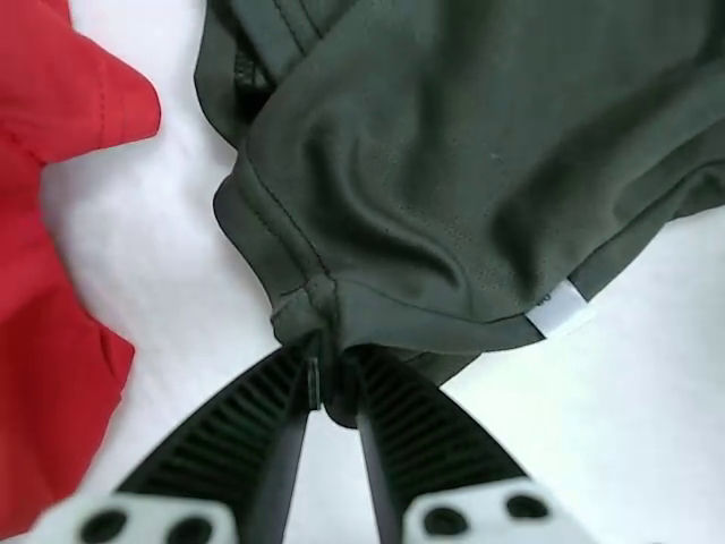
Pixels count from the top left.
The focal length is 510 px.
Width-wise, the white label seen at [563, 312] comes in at 0.017 meters.
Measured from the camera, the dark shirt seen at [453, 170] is 0.154 meters away.
